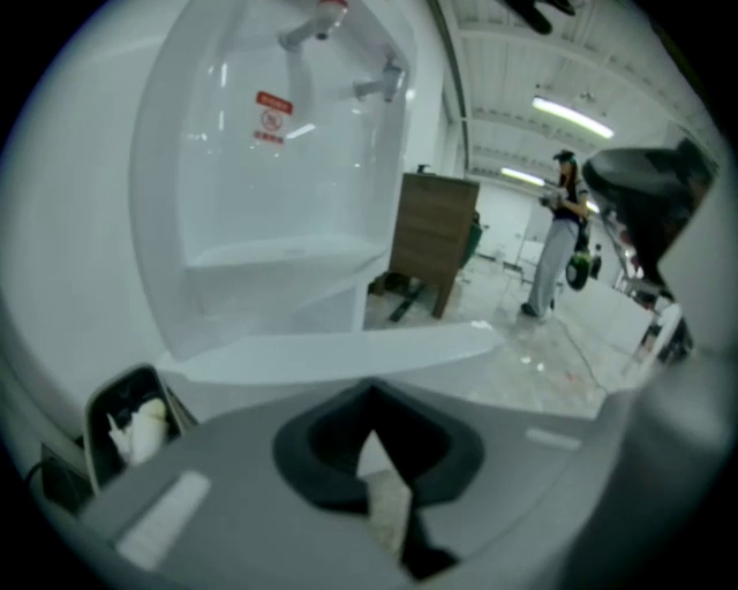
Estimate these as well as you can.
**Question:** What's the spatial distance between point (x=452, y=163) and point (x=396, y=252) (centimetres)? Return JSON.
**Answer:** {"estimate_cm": 294.9}

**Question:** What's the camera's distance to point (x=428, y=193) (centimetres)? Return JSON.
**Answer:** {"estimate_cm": 79.8}

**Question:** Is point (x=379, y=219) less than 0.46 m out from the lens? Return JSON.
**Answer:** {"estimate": true}

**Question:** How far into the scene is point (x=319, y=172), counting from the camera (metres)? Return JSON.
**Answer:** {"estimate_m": 0.157}

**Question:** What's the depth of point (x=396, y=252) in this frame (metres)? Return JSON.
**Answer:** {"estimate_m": 1.002}

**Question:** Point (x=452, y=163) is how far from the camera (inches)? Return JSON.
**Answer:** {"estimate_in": 99.5}

